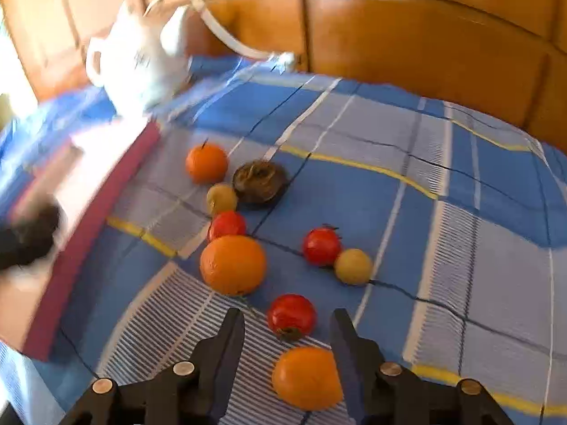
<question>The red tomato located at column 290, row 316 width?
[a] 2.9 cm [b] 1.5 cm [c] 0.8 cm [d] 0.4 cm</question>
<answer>[a]</answer>
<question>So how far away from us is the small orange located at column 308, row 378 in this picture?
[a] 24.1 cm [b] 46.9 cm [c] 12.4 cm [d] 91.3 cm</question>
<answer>[c]</answer>
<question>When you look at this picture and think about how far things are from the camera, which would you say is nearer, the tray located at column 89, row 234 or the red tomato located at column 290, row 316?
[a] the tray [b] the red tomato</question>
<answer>[b]</answer>
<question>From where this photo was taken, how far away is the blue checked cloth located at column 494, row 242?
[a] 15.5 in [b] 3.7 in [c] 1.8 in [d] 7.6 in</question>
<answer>[d]</answer>
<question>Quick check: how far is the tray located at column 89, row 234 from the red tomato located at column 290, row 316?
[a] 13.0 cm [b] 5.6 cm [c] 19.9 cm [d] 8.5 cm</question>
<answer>[c]</answer>
